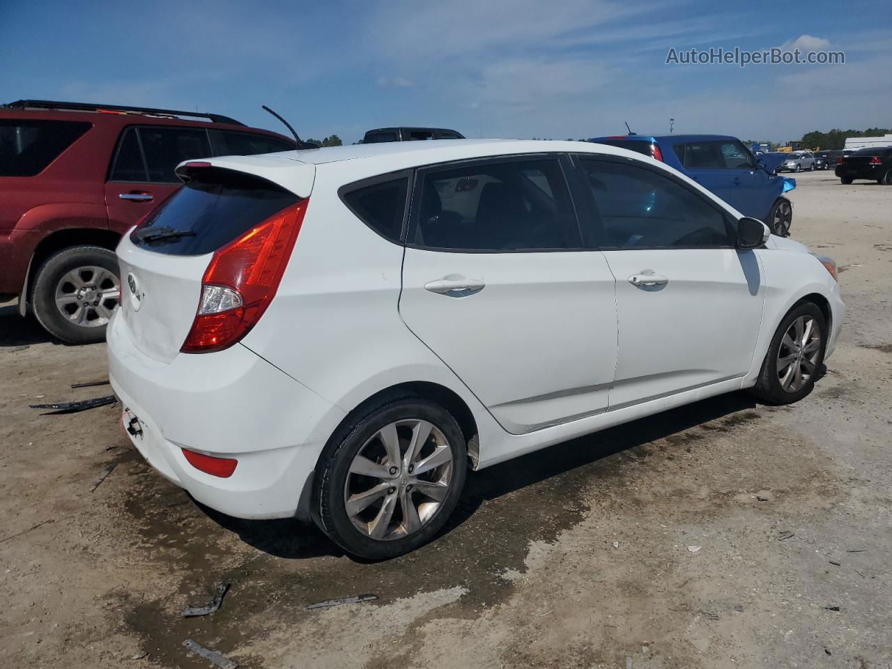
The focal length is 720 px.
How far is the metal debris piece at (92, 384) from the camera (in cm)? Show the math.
Endpoints: (70, 386), (109, 381)
True span ≈ 28.5 cm
Span in the image = √((109 - 70)² + (386 - 381)²) = 39 px
Depth = focal length × true span / span in the image = 720 × 28.5 / 39 = 526.2 cm
